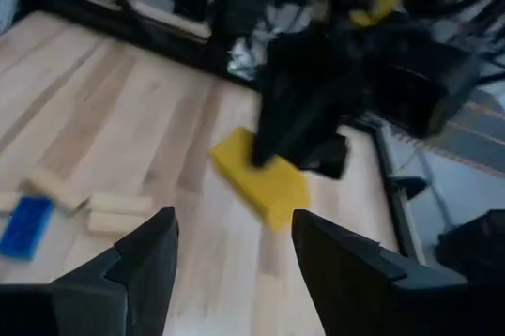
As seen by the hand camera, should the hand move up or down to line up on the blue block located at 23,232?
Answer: down
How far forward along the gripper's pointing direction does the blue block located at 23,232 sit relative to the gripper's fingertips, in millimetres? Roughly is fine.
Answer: 173
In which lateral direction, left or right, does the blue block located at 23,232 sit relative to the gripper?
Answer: left
